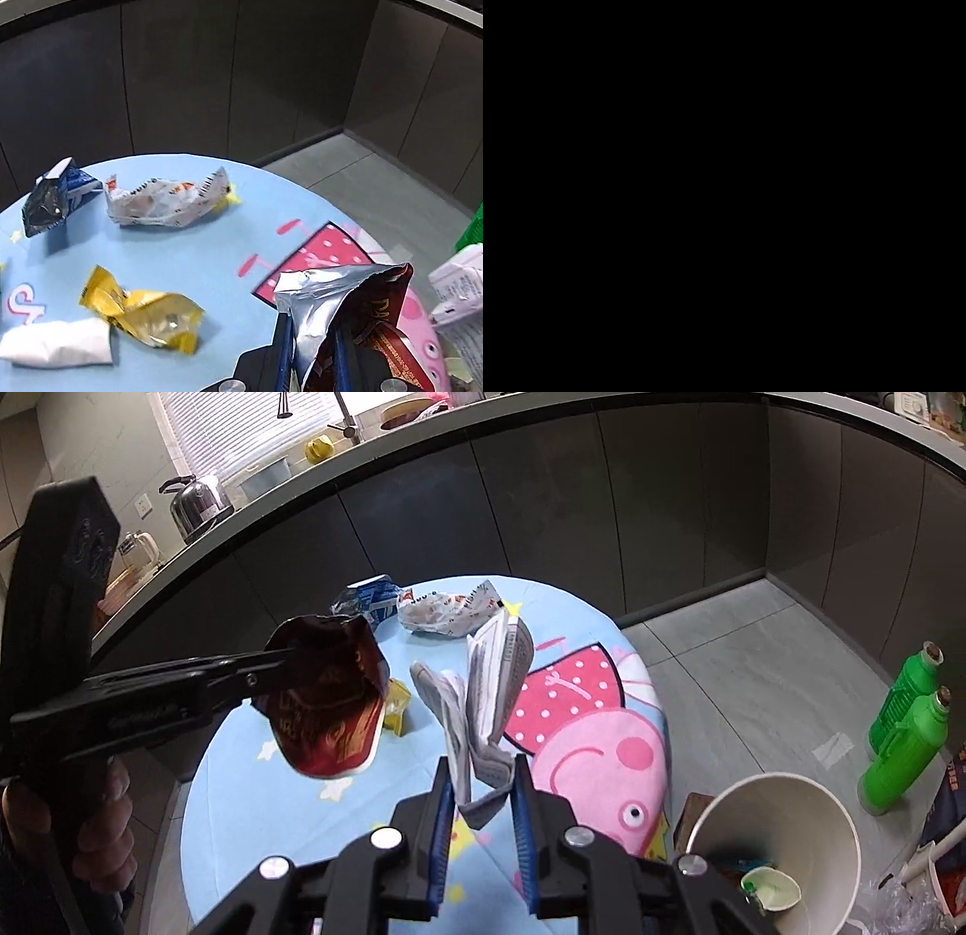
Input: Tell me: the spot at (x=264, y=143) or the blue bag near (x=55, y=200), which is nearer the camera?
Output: The blue bag near (x=55, y=200)
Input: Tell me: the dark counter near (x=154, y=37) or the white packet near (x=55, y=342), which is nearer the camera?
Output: The white packet
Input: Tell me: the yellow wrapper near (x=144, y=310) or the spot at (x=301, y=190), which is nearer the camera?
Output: The yellow wrapper near (x=144, y=310)
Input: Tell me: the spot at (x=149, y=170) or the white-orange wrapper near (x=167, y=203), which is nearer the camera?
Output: The white-orange wrapper near (x=167, y=203)
